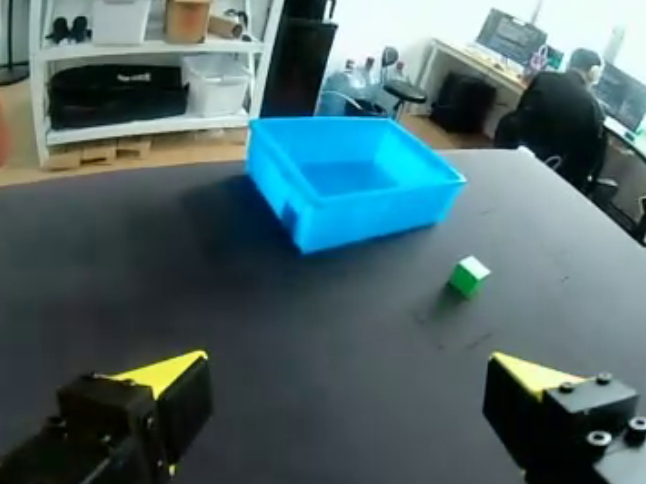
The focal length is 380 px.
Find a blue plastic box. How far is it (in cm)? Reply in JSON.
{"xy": [343, 179], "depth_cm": 51.2}
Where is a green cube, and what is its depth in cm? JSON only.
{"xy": [468, 275], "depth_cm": 39.3}
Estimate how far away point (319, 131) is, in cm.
49.7
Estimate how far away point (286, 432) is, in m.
0.236
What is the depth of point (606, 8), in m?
2.261
